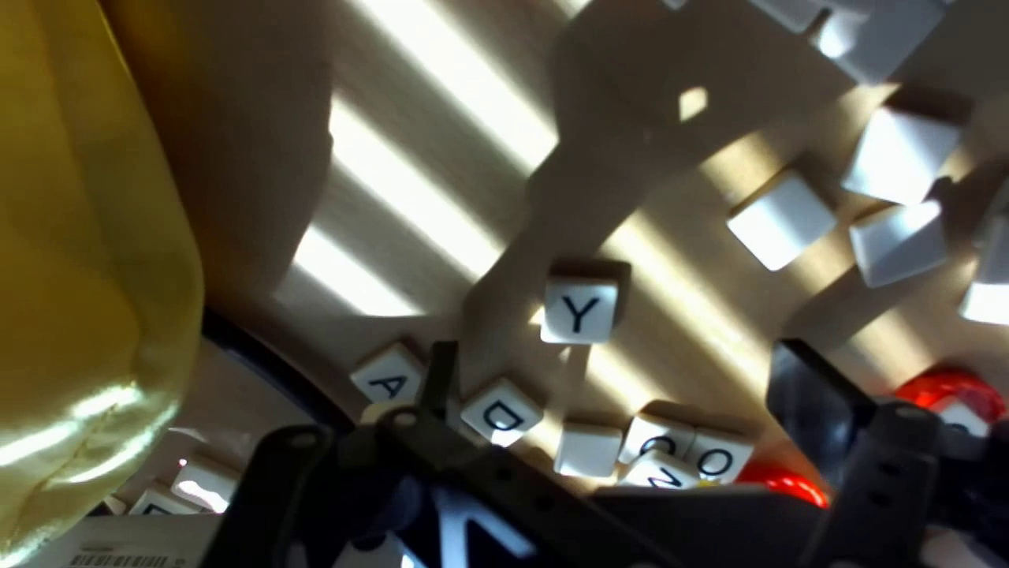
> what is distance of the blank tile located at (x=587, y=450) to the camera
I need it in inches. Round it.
It's 7 inches away.
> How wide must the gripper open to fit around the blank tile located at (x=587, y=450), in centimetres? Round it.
Just about 2 centimetres.
